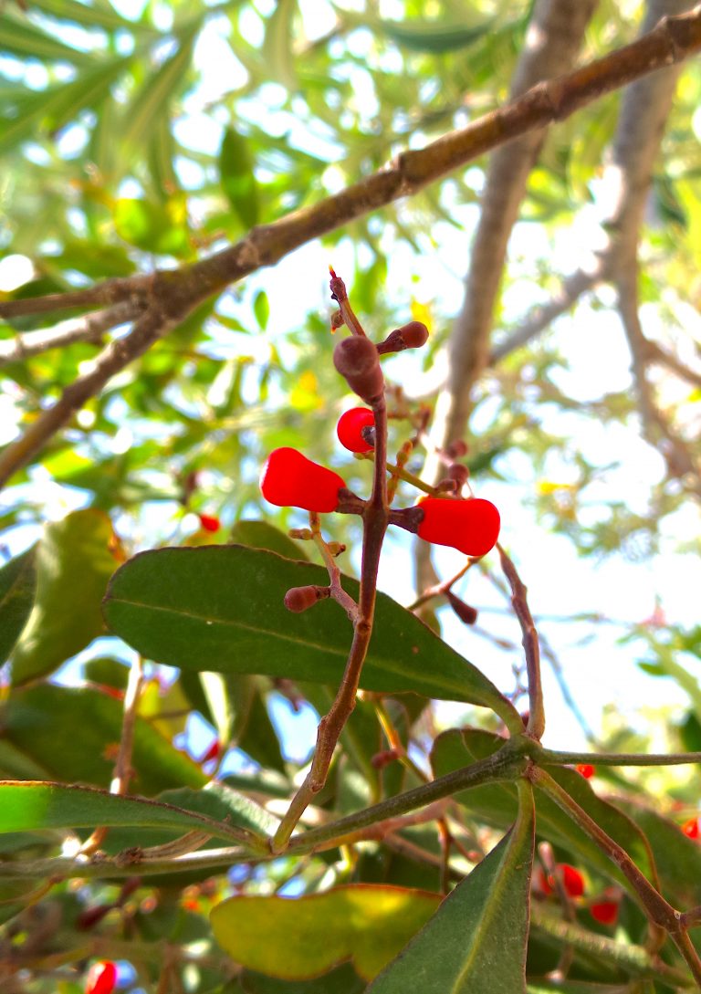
What gripper opening do I need for the thin twig at (x=528, y=649)? Answer: 0.2 cm
How far should the jaws open to grab the green leaf at (x=268, y=635)? Answer: 1.4 cm
What is the longest measurement of the slender branch at (x=362, y=612)? Answer: 6.2 cm
